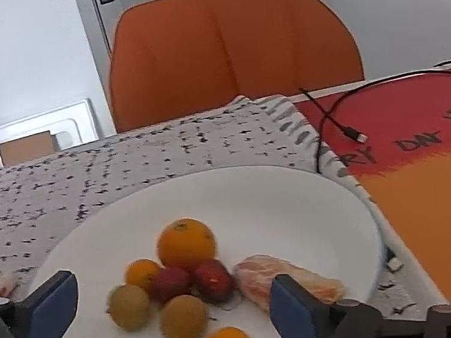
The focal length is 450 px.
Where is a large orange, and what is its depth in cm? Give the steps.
Pixel: (187, 242)
Endpoints: (159, 258), (210, 231)
Apparent span = sqrt((210 - 159)**2 + (258 - 231)**2) = 58 px
True span ~ 3.5 cm
Depth = focal length * true span / apparent span = 450 * 3.5 / 58 = 27.2 cm
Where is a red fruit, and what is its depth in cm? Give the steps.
Pixel: (213, 280)
Endpoints: (201, 263), (226, 300)
Apparent span = sqrt((226 - 201)**2 + (300 - 263)**2) = 45 px
True span ~ 2.5 cm
Depth = focal length * true span / apparent span = 450 * 2.5 / 45 = 25.0 cm
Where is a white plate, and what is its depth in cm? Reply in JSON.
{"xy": [290, 214], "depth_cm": 28.5}
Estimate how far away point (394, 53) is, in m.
1.090
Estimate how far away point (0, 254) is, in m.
0.369
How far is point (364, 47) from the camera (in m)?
1.262
